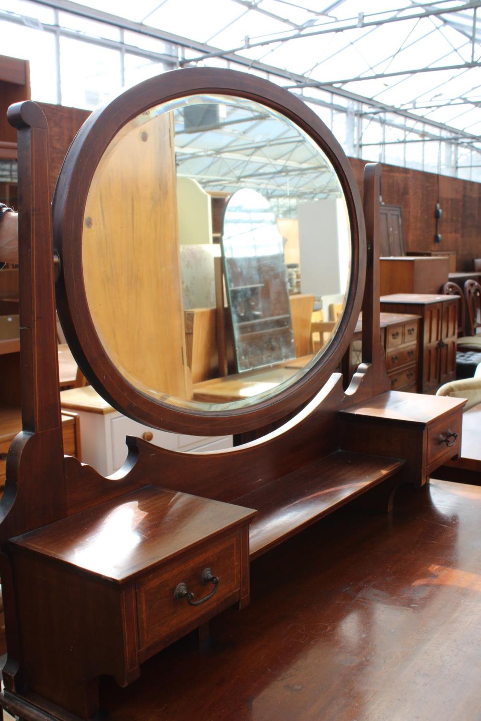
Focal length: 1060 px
(1) Is the wooden shelf nearer than 2.2 metres to the camera or not? Write 1 for yes and 0 for no.
Solution: 1
(2) Depth reading at the mahogany upright post at <372, 264> (m)? No need to be exact.
Solution: About 2.1 metres from the camera.
(3) How big is the depth gap between point <359, 456> and point <118, 538> (m)? No need to be exact.
Solution: Point <359, 456> is 0.6 metres farther back.
(4) What is the Euclidean distance between the mahogany upright post at <372, 264> and the wooden shelf at <310, 495> (m)? No need to be exact.
Solution: About 0.5 metres.
(5) What is the depth value of point <304, 350> (m)? No need to be exact.
Solution: Maybe 2.1 metres.
(6) Estimate the camera's range to point <313, 425>. Report lengths in m. No need to be exact.
Solution: It's roughly 1.9 metres from the lens.
(7) Estimate the real-world distance between point <304, 350> and point <118, 538>. Report lengths in m. No need to be exact.
Solution: I get 0.8 metres.
